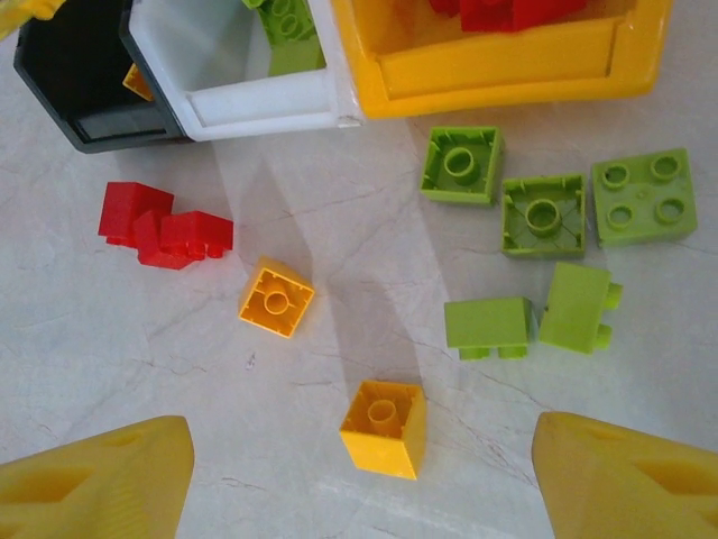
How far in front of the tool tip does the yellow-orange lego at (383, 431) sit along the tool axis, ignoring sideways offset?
3.1in
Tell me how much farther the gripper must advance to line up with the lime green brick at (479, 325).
3.2in
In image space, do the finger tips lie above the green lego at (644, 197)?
no
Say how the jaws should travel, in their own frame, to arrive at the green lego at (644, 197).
right 4.3in; up 1.0in; forward 3.7in
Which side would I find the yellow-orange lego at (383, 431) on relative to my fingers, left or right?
right
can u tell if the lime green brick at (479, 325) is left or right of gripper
right
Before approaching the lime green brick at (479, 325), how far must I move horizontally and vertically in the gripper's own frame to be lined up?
right 1.9in; down 1.0in
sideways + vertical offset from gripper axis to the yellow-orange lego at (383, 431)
right 0.4in; down 3.2in
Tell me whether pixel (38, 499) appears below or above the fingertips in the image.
below
